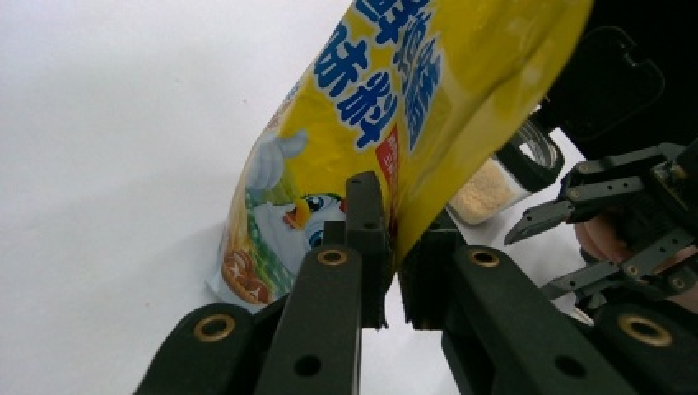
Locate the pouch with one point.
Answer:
[387,124]

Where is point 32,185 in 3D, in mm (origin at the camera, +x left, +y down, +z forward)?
(146, -6, 163)

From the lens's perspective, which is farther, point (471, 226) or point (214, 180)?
point (471, 226)

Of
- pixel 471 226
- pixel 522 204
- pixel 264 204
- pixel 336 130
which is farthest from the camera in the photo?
pixel 522 204

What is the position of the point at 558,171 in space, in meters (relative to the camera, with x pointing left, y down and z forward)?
(-0.165, -0.020, 0.279)

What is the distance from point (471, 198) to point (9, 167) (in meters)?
0.294

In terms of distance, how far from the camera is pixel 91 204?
0.173m

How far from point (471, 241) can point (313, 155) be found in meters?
0.242

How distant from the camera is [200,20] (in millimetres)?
270

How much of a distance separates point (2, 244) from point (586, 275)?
29.3cm

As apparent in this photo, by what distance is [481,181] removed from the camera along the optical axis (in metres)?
0.289

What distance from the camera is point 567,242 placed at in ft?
1.338

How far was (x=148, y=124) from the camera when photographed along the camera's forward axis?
208mm

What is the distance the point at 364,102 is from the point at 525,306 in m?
0.068

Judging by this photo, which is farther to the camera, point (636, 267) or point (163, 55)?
point (163, 55)

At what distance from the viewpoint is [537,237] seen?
1.248ft

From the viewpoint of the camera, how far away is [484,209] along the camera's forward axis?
301mm

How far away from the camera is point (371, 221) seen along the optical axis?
3.33 inches
